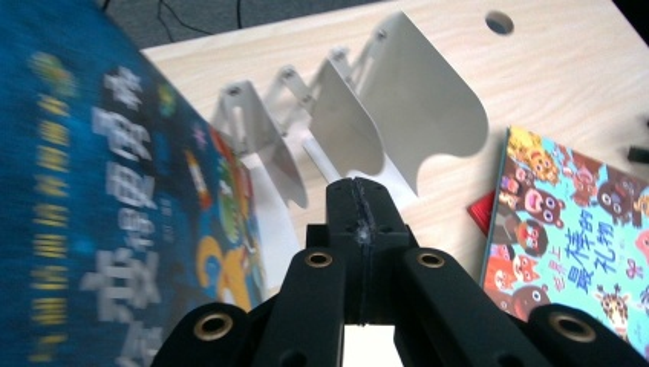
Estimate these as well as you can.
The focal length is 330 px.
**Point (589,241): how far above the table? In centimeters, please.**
3.4 centimeters

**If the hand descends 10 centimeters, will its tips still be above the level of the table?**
yes

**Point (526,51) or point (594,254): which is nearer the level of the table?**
point (526,51)

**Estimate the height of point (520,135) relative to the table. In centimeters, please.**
2.9 centimeters

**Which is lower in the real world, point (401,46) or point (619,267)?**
point (619,267)

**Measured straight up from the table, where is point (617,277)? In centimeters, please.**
3.6 centimeters

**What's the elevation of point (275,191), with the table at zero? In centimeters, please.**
0.0 centimeters

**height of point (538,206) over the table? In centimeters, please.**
3.3 centimeters

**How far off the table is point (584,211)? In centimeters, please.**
3.3 centimeters

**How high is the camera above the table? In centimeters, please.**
37.4 centimeters

